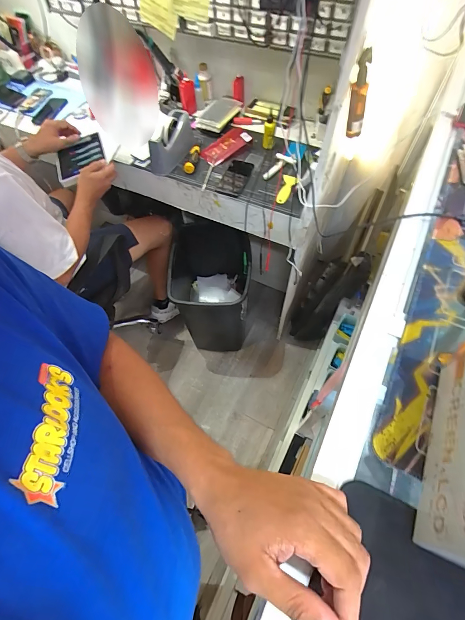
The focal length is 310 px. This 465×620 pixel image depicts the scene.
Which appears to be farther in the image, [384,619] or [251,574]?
[384,619]

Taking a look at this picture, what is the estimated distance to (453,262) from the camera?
1.382 ft

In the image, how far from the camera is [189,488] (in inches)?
11.24

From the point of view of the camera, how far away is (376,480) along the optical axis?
0.991 ft

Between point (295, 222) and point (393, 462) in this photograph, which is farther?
point (295, 222)

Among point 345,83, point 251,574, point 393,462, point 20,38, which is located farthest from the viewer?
point 20,38

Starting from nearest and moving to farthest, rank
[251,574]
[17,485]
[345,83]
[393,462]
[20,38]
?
[17,485], [251,574], [393,462], [345,83], [20,38]

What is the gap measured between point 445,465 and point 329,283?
869 mm

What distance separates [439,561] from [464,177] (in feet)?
1.716

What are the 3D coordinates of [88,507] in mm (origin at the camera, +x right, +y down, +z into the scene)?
(-93, 128, 202)

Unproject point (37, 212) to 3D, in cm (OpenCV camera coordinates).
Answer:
(-44.7, -22.5, 71.7)

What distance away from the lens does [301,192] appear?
2.731ft

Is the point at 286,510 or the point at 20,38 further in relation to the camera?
the point at 20,38

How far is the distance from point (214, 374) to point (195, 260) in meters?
0.541

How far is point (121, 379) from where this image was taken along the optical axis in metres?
0.364

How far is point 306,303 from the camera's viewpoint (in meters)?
1.238

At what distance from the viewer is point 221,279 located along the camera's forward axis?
146.8 cm

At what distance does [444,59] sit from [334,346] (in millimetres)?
910

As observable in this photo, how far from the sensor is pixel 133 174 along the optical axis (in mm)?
1028

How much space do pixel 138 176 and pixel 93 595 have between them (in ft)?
3.457

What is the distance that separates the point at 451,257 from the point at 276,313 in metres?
1.124

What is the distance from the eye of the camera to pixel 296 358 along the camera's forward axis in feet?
4.693

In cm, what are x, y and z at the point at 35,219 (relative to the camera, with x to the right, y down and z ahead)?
(-45.4, -20.9, 72.0)
